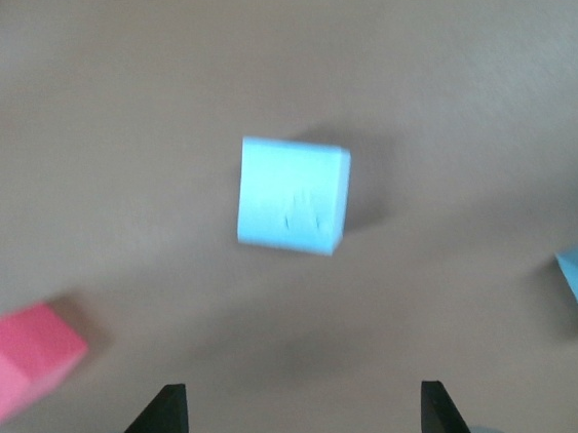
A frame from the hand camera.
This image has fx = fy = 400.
[request] If the pink block at (42, 350) were moved to the other side of the light blue block at (295, 182), which way would it travel in the picture, left or right?
[reply] right
[request] Were the photo printed and hung upside down on a wall, which of the pink block at (42, 350) or the light blue block at (295, 182) would be seen nearer the floor?
[reply] the light blue block
[request] To carry something from the light blue block at (295, 182) over to the pink block at (42, 350), which direction in the camera image does the arm travel, left or right?
[reply] left
